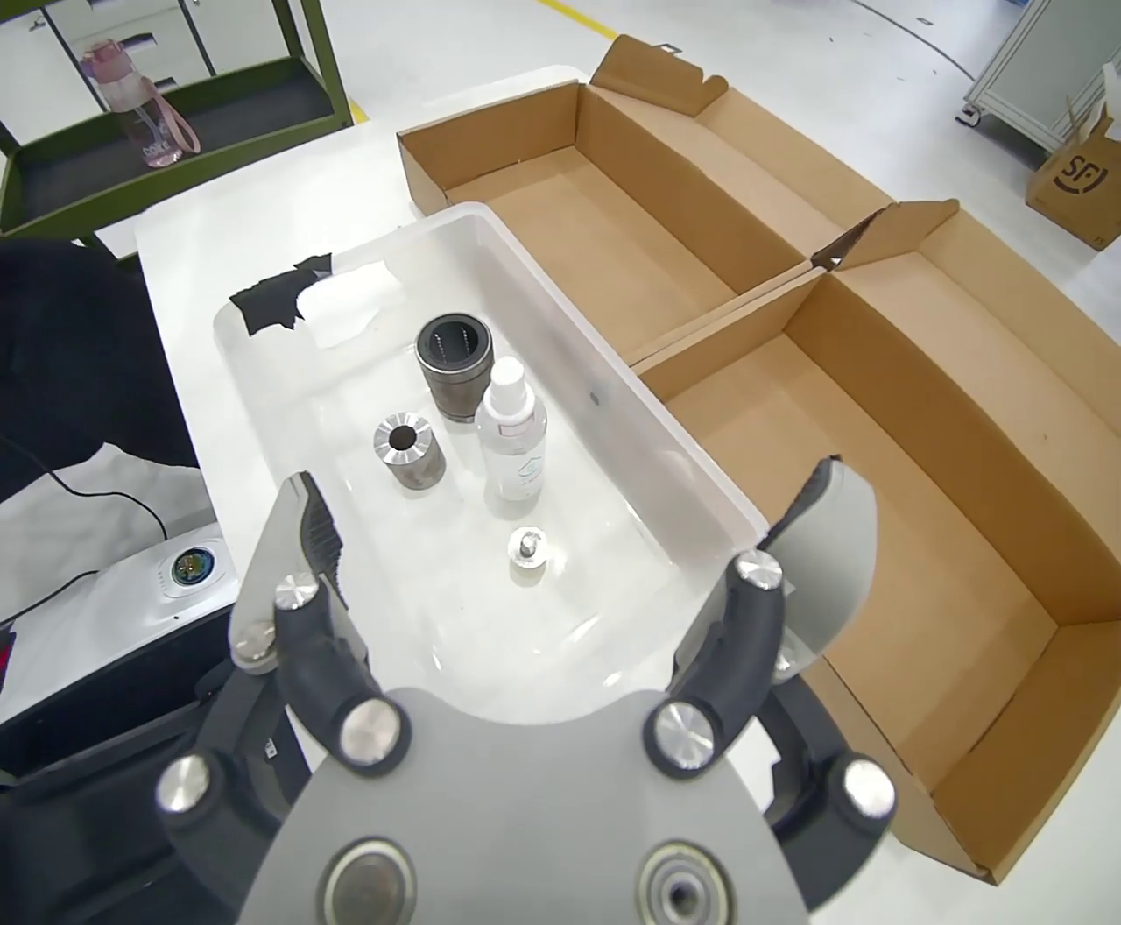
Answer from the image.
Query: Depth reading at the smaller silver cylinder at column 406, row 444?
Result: 0.277 m
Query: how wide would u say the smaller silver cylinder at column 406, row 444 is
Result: 0.035 m
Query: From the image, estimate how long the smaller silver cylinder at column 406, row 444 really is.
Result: 0.056 m
